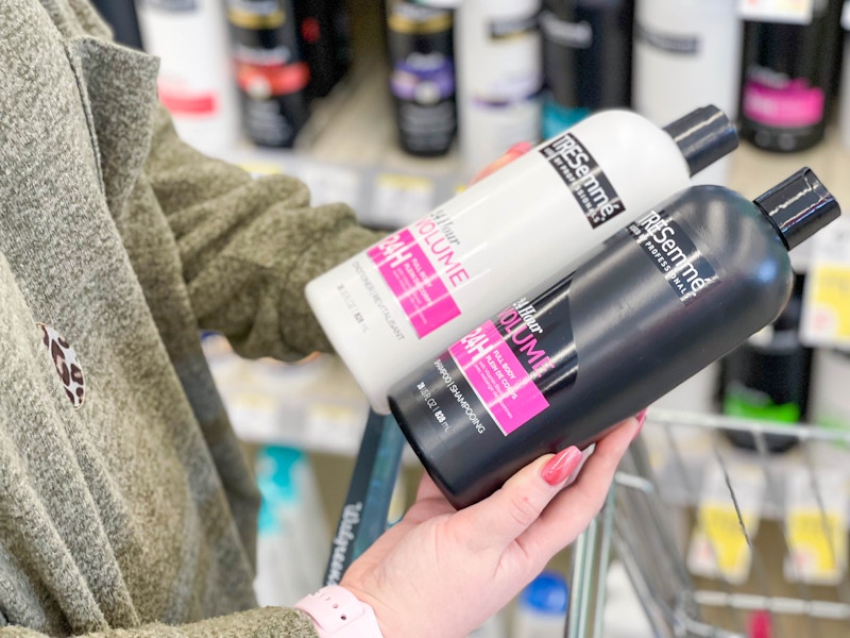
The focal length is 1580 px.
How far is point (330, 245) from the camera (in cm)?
92.8
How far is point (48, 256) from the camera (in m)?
0.756
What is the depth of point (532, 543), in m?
0.766
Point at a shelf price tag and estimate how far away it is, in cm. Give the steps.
Location: (725, 524)
Opposite edges: (715, 577), (737, 467)
Size in pixels = √((737 - 715)² + (577 - 467)²) = 112 px
Actual size ≈ 10.0 cm
Depth = focal length × actual size / size in pixels = 1580 × 10.0 / 112 = 141.1 cm
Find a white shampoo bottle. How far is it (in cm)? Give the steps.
Location: (504, 240)
Opposite edges: (332, 342), (717, 110)
Size in pixels = √((717 - 332)² + (342 - 110)²) = 449 px
Actual size ≈ 23.4 cm
Depth = focal length × actual size / size in pixels = 1580 × 23.4 / 449 = 82.3 cm
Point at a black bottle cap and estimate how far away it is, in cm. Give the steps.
Location: (799, 206)
Opposite edges: (767, 216), (833, 197)
Size in pixels = √((833 - 767)² + (216 - 197)²) = 69 px
Actual size ≈ 3.4 cm
Depth = focal length × actual size / size in pixels = 1580 × 3.4 / 69 = 77.9 cm
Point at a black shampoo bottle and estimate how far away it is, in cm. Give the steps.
Location: (609, 335)
Opposite edges: (418, 453), (829, 195)
Size in pixels = √((829 - 418)² + (453 - 195)²) = 485 px
Actual size ≈ 23.4 cm
Depth = focal length × actual size / size in pixels = 1580 × 23.4 / 485 = 76.2 cm
